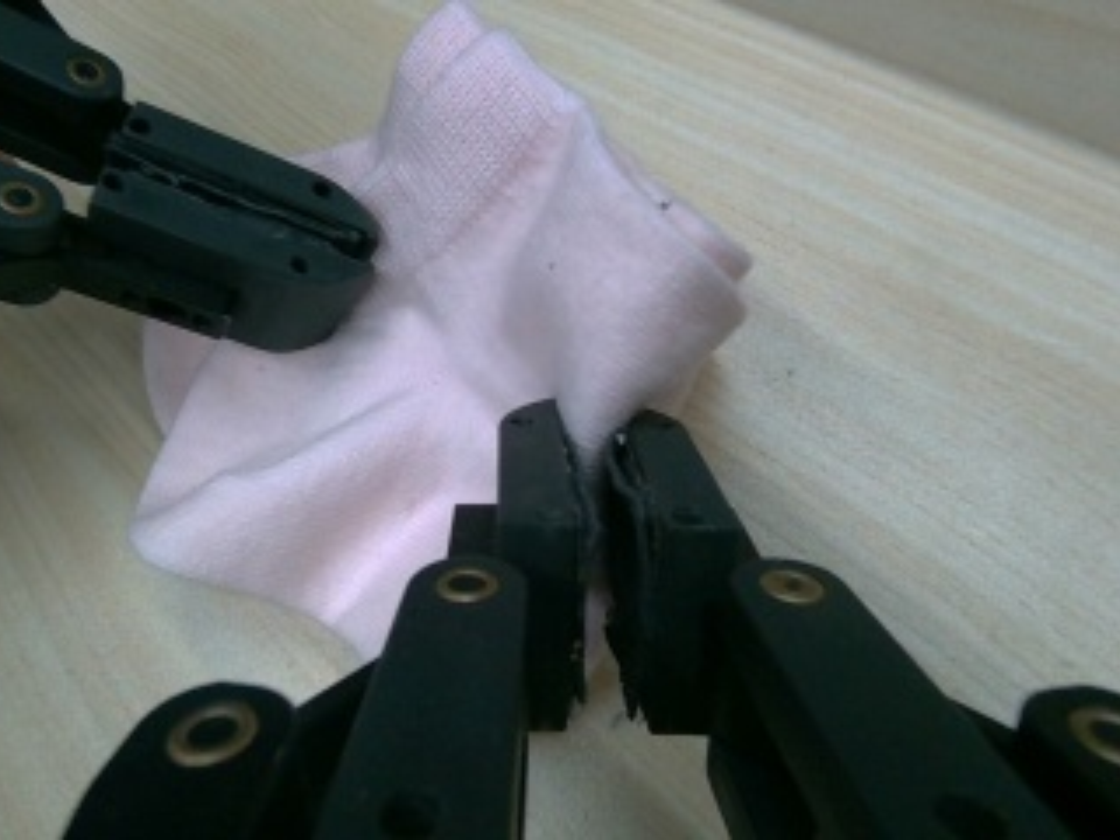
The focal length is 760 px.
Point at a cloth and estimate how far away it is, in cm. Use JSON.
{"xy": [554, 292], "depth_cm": 8.9}
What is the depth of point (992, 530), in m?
0.110
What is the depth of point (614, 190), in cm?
8.4
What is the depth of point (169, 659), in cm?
13.0
